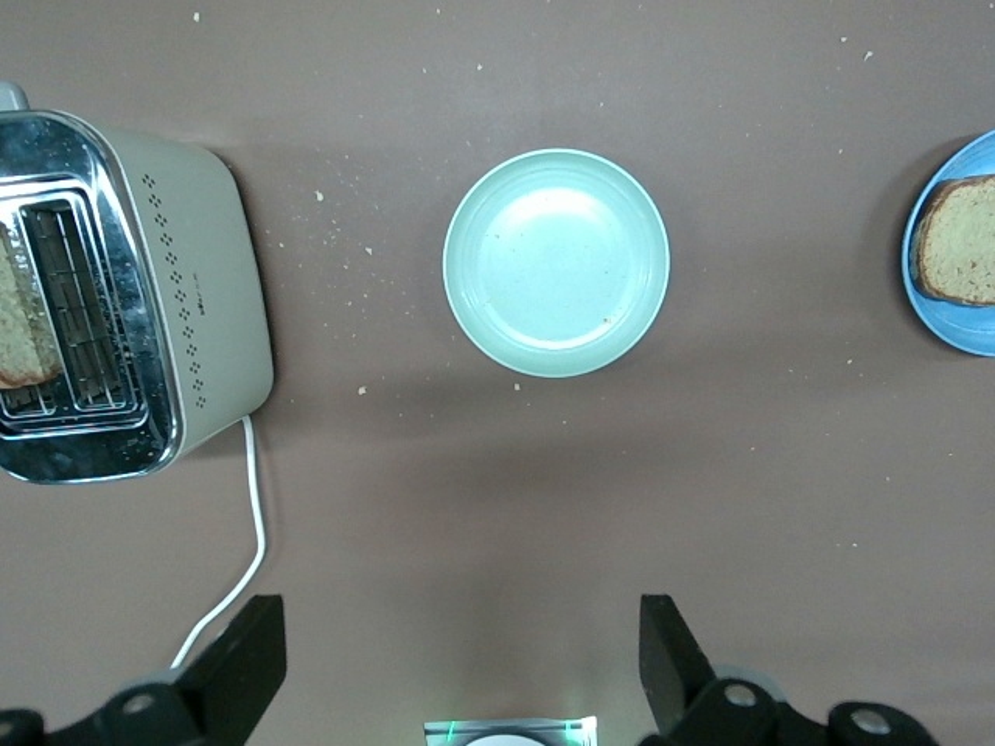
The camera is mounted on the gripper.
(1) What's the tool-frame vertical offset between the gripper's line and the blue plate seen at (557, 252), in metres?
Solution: 0.143 m up.
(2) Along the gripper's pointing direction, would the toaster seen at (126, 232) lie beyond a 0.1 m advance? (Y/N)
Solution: Y.
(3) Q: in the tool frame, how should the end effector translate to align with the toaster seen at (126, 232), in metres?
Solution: 0.232 m left; 0.137 m up.
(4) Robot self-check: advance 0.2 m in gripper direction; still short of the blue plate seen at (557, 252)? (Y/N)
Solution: Y.
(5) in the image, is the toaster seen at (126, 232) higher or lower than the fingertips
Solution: Higher.
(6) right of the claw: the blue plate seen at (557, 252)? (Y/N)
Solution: Y.
